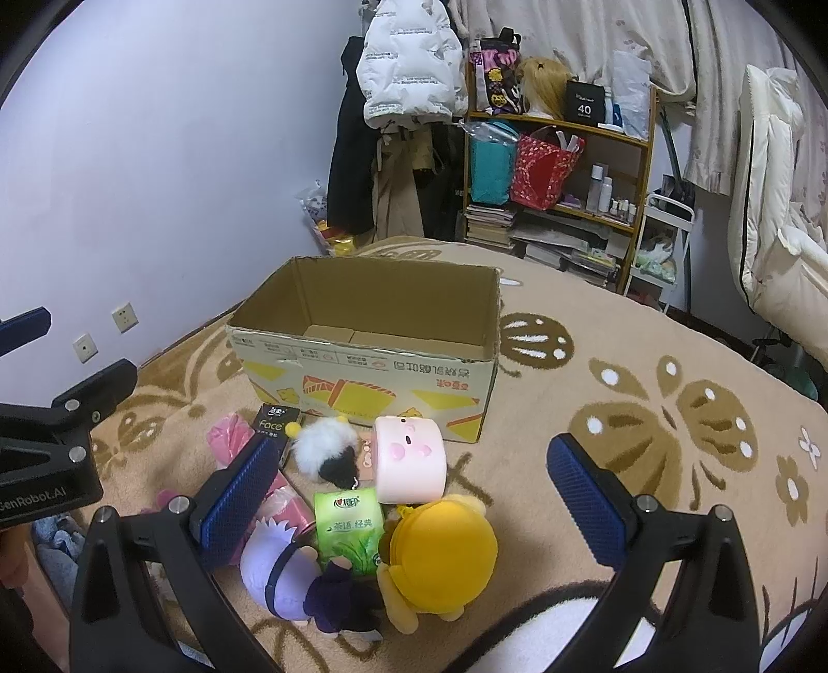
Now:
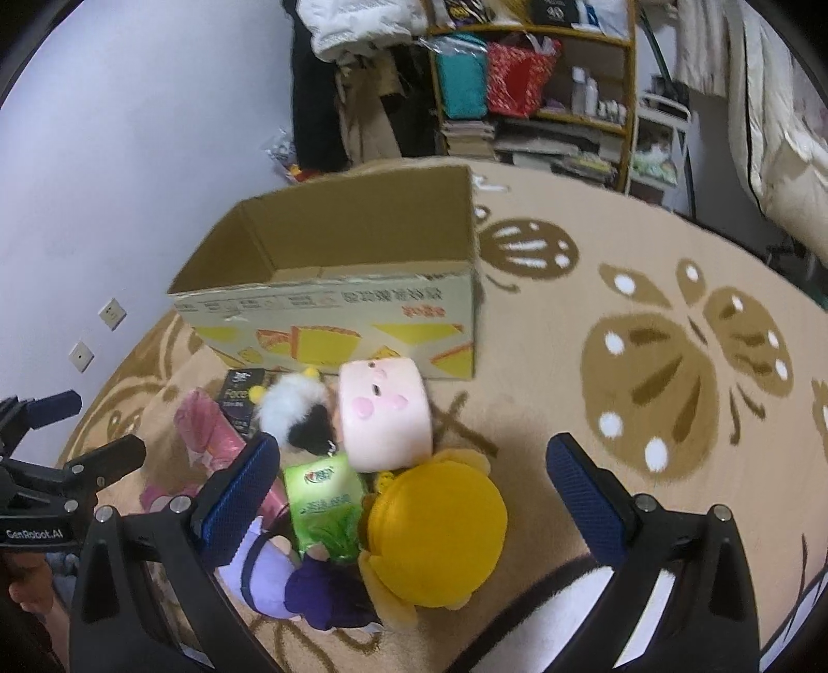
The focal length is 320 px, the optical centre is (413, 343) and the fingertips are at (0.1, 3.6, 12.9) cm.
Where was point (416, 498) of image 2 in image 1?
[432, 523]
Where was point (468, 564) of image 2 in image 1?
[467, 579]
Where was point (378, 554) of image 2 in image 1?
[398, 564]
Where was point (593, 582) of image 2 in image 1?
[565, 612]
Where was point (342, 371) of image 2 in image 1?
[378, 421]
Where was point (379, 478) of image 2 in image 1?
[397, 509]
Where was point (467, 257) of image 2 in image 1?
[483, 344]
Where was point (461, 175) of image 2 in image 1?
[490, 277]
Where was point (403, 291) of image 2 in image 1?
[442, 368]
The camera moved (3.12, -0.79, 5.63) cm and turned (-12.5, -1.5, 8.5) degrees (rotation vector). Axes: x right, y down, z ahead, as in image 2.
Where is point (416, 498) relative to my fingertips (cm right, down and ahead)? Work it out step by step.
Match in image 1: (432, 523)
Lens distortion: too large to triangulate
Depth by eye ~ 15.7 cm
Right of the camera ~ 0.2 cm
Down from the camera ~ 8.3 cm
From the fingertips = (right, down, depth) - fingertips = (0.2, 8.3, 15.7) - (0.1, 3.6, 12.9) = (0.1, 4.7, 2.8) cm
Between the fingers? no
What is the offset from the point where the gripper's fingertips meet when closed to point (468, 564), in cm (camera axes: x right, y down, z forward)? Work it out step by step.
Match in image 1: (467, 579)
Lens distortion: too large to triangulate
Depth by eye ~ 13.8 cm
Right of the camera ~ 2.9 cm
Down from the camera ~ 11.7 cm
From the fingertips = (right, down, depth) - fingertips = (2.9, 11.7, 13.8) - (0.1, 3.6, 12.9) = (2.8, 8.1, 0.9) cm
Between the fingers? no
